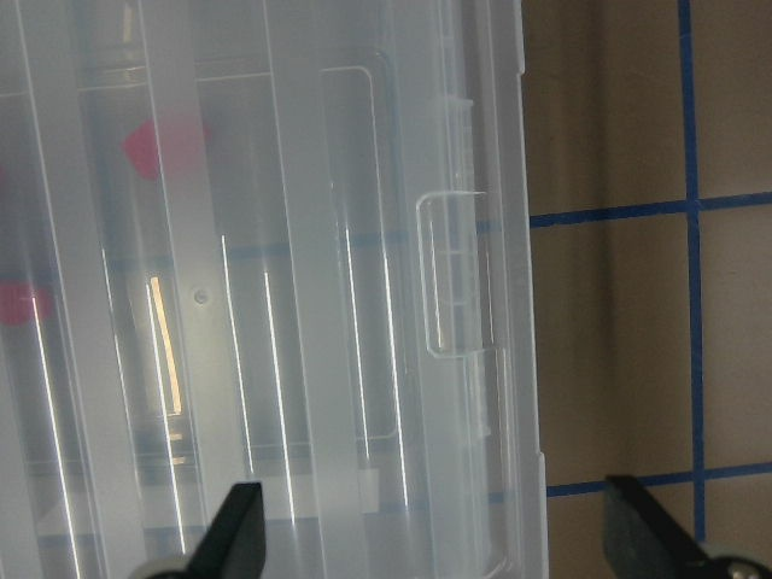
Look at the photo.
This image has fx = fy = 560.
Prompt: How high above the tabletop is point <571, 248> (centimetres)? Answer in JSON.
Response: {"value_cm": 0.0}

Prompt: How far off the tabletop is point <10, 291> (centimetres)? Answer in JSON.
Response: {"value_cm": 10.5}

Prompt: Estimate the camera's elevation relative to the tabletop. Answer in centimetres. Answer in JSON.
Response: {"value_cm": 46.7}

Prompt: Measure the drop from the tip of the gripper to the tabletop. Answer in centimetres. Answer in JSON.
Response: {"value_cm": 31.7}

